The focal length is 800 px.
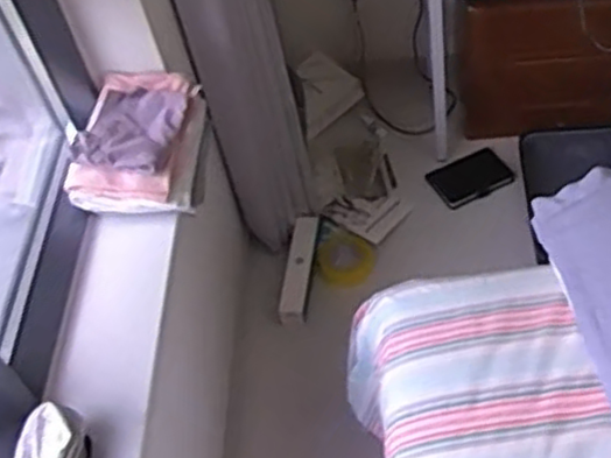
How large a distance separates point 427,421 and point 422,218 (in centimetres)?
96.2

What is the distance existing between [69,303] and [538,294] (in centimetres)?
78.1

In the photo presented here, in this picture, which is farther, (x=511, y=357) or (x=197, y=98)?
(x=197, y=98)

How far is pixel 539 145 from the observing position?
2206mm

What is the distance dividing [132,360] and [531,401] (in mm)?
629

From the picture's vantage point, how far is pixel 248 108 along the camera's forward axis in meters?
1.98

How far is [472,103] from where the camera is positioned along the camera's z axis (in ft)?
7.38

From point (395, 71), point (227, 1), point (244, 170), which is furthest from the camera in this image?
point (395, 71)

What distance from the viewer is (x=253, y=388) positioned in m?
1.85

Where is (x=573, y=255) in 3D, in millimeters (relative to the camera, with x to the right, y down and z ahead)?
(399, 40, 1147)

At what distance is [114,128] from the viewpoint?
4.904 ft

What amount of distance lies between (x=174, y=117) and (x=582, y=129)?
1.25 m

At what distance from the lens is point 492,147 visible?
226.0 cm

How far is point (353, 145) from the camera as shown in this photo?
2408 millimetres

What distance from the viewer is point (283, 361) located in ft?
6.14

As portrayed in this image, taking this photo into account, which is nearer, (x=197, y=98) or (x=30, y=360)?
(x=30, y=360)

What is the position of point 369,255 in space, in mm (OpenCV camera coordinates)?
(171, 69, 2074)

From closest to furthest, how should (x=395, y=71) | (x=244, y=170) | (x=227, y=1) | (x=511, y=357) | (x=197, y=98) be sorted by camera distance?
(x=511, y=357) < (x=197, y=98) < (x=227, y=1) < (x=244, y=170) < (x=395, y=71)

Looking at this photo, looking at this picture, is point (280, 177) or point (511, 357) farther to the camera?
point (280, 177)

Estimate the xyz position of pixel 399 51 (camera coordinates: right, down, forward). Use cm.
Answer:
(28.2, -52.2, 234.2)

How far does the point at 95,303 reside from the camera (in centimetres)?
140.1

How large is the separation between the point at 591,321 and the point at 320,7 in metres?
1.62

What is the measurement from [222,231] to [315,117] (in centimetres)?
59.1
